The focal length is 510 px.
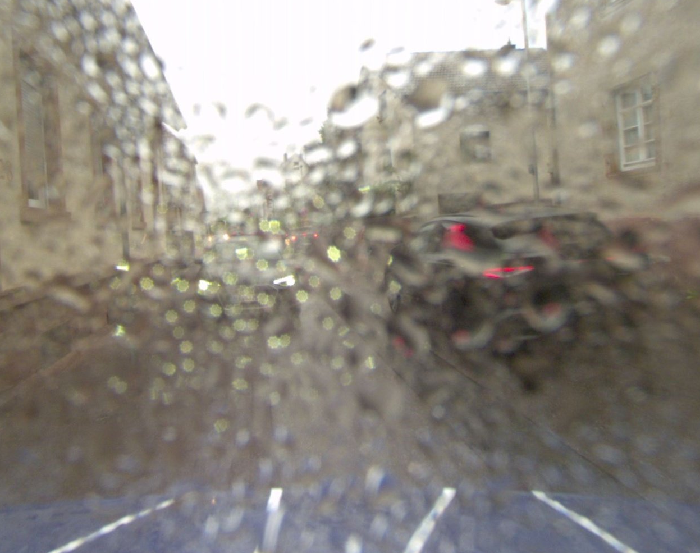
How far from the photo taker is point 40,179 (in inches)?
230

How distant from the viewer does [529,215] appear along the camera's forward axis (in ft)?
41.4

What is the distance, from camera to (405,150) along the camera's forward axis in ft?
74.3

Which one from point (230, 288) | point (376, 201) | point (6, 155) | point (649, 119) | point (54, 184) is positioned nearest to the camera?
point (6, 155)

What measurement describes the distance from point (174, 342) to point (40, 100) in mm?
3905

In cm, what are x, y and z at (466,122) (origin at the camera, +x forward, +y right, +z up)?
(2194, 465, 654)

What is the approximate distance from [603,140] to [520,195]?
1314cm

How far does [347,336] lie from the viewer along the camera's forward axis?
8011 millimetres

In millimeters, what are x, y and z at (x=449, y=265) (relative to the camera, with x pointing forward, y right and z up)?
(6384, 1119, 153)

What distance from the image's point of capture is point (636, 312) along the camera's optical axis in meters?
4.78

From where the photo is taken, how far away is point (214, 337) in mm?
8055

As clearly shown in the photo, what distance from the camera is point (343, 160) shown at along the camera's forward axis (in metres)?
28.9

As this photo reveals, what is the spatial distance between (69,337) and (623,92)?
9.64 m

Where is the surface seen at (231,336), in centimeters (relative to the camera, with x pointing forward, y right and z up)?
(812, -198, -95)

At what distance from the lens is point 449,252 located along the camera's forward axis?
6.40 metres

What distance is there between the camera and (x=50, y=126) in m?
5.85

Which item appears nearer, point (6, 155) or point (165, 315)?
point (6, 155)

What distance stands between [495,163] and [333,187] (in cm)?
1004

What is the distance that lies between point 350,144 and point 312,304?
19455mm

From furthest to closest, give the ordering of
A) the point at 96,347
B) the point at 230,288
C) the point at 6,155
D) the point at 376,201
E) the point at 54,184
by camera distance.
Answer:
the point at 376,201, the point at 230,288, the point at 96,347, the point at 54,184, the point at 6,155

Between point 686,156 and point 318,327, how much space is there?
6078 millimetres

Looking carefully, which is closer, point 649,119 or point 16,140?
point 16,140

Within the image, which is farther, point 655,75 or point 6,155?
point 655,75
